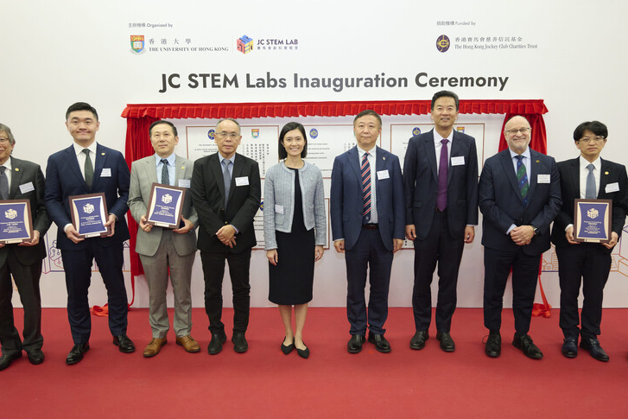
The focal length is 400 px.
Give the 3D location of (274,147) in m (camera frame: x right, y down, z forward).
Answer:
(-0.41, -0.66, 4.24)

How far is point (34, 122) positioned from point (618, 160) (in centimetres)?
615

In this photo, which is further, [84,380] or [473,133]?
[473,133]

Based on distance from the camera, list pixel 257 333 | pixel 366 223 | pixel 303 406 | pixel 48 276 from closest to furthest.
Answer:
pixel 303 406, pixel 366 223, pixel 257 333, pixel 48 276

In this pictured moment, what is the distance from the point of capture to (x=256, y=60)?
4105mm

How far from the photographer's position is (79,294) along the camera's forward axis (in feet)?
10.8

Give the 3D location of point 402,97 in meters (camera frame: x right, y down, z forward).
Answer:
(0.92, -1.16, 4.09)

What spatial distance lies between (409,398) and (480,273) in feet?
6.87

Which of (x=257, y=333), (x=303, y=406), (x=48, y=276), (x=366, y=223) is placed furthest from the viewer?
(x=48, y=276)

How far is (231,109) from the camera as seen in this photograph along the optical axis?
4.10m

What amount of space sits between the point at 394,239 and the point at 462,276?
5.12ft

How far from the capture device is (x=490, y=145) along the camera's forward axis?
413cm

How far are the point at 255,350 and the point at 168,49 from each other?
3074 millimetres

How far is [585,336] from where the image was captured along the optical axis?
325 cm

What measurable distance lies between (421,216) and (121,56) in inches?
134

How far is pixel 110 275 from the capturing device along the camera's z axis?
3328 mm

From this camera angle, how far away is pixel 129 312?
4.39 m

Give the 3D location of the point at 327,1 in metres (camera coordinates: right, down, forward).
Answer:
(0.14, -2.10, 4.02)

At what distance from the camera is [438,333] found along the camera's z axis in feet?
11.3

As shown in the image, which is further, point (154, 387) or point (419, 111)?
point (419, 111)

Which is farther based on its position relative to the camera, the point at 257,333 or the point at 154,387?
the point at 257,333

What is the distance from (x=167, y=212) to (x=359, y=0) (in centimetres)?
280

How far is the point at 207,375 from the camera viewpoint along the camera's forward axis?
3.04m
